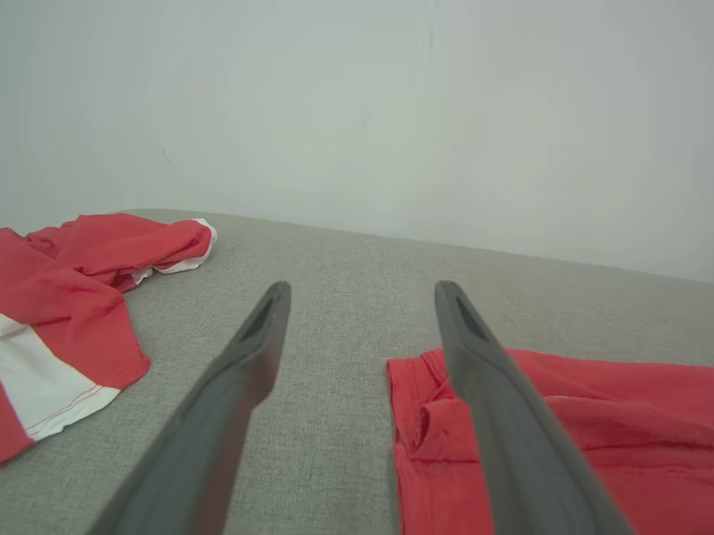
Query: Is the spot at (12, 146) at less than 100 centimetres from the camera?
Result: Yes
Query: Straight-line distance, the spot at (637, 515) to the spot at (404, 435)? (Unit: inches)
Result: They're about 5.0 inches apart.
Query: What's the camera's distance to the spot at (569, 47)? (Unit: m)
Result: 0.517 metres or so.
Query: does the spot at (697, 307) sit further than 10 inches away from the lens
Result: Yes
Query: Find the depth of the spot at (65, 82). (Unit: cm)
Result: 54.6 centimetres, roughly.
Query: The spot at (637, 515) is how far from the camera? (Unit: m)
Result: Looks like 0.173 metres.
